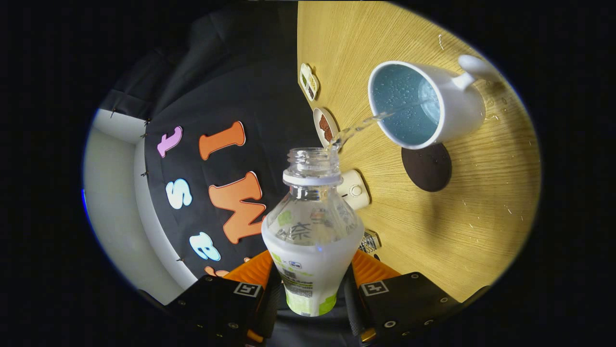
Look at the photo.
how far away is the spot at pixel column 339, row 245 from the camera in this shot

7.5 cm

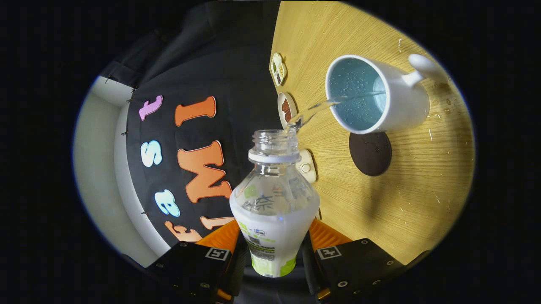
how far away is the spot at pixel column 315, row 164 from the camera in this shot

41.4 cm

